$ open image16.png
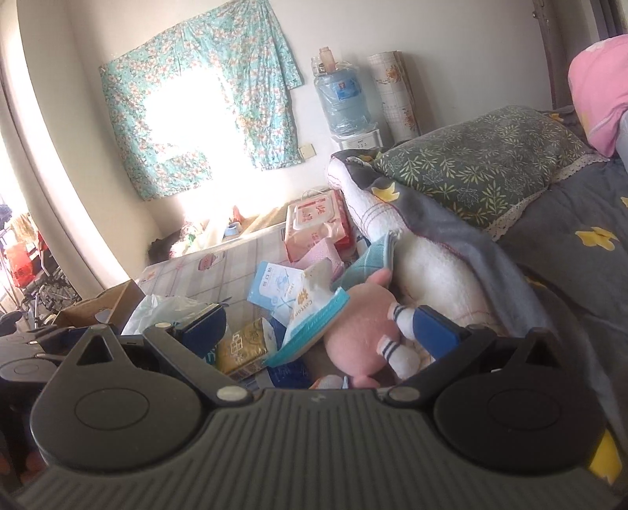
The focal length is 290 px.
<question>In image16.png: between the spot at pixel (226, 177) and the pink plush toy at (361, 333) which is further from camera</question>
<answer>the spot at pixel (226, 177)</answer>
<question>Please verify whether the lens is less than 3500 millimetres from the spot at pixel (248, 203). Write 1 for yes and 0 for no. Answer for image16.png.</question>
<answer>1</answer>
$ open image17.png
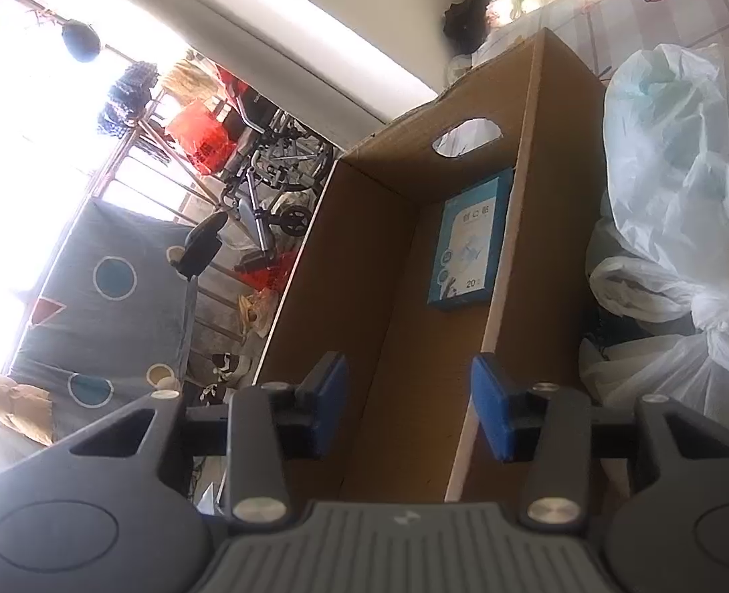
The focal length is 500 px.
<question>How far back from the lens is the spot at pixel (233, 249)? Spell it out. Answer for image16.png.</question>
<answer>six hundred seventy-six millimetres</answer>
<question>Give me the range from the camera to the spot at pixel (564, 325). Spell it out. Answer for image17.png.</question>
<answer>two hundred fifty-five millimetres</answer>
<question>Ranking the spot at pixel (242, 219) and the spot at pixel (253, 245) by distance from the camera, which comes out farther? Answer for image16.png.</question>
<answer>the spot at pixel (242, 219)</answer>
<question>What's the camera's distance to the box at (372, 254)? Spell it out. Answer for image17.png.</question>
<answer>five hundred twenty-two millimetres</answer>
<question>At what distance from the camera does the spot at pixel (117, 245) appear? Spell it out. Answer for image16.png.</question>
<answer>one thousand five hundred forty-eight millimetres</answer>
